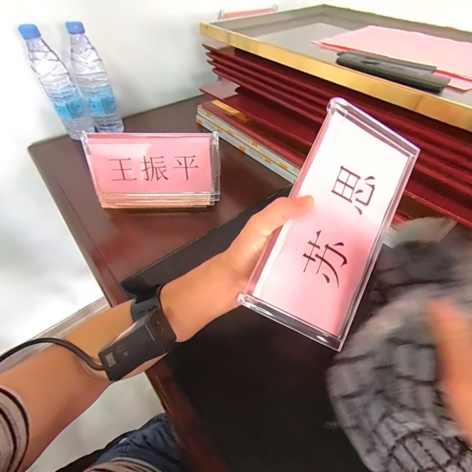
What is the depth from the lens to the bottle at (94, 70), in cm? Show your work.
Opposite edges: (71, 21), (111, 133)
Physical size across the line of sight: about 30.6 cm
Size in pixels = sqrt((111 - 71)^2 + (133 - 21)^2) = 119 px
Focal length: about 250 px
Distance = focal length * physical size / size in pixels = 250 * 30.6 / 119 = 64.3 cm
